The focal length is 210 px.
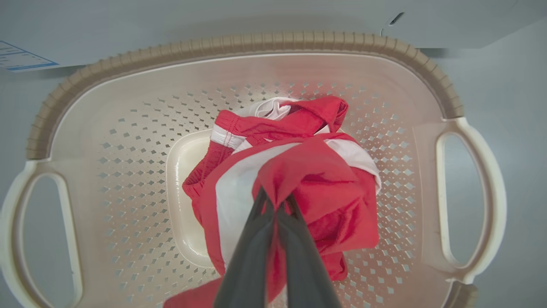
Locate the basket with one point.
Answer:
(239,44)

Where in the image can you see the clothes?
(325, 171)

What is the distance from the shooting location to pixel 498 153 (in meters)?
0.396

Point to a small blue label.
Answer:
(21, 58)
